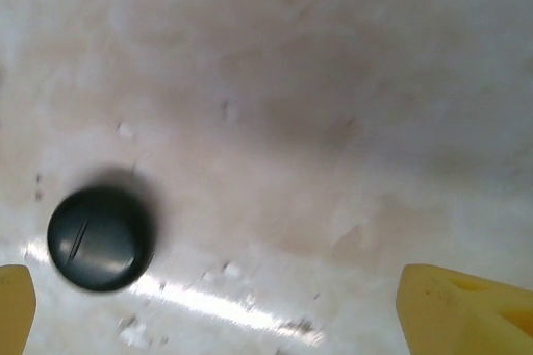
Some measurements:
### For this frame, decide whether the end effector is aligned with the black round charging case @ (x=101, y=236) to within 32 mm.
Nope

### Report the distance the black round charging case lies ahead of the fingertips along the gripper's heading. Use a full sentence.
Moving straight along its axis, the tool tip reaches the level of the black round charging case after 73 mm.

